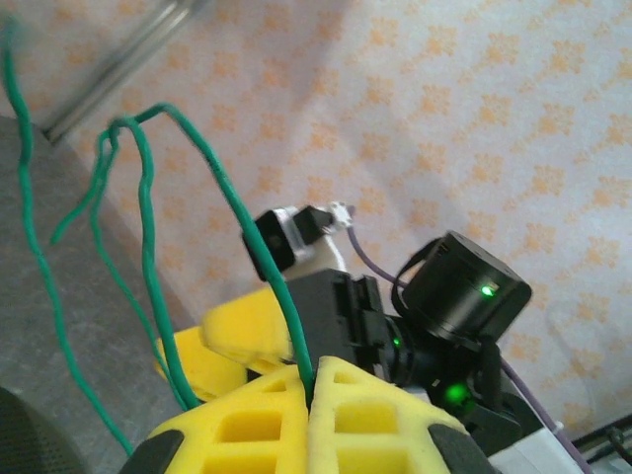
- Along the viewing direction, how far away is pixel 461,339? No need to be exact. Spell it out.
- Twenty-five centimetres.
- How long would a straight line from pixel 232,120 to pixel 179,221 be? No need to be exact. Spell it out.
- Twenty-two centimetres.
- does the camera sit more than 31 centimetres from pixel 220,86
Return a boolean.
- True
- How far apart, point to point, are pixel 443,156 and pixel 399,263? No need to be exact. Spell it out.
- Twenty centimetres.
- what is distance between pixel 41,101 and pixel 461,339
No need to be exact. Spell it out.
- Eighty centimetres.
